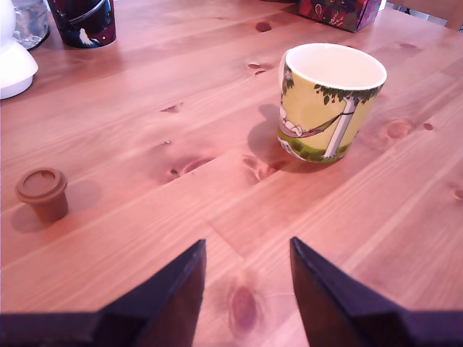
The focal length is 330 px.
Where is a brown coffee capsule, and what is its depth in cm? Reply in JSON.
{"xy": [40, 188], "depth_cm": 21.7}
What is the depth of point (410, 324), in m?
0.053
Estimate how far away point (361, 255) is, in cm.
23.5
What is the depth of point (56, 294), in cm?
19.9
